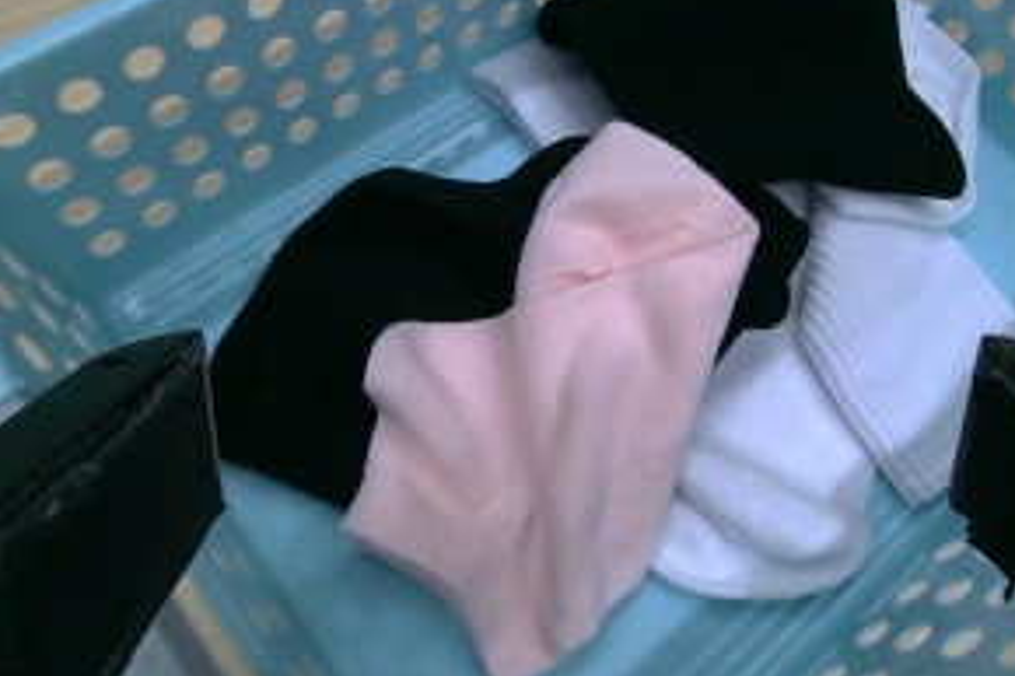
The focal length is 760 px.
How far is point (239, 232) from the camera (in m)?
0.22
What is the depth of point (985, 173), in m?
0.26
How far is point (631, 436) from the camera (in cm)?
18.7
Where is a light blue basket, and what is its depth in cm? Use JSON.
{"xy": [85, 180], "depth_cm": 17.8}
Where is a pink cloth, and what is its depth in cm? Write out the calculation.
Pixel: (537, 401)
Opposite edges: (401, 566), (758, 225)
Span in pixels = sqrt((758 - 401)^2 + (566 - 225)^2) = 494 px
Real span: about 12.0 cm
Depth = focal length * real span / span in pixels = 760 * 12.0 / 494 = 18.5 cm
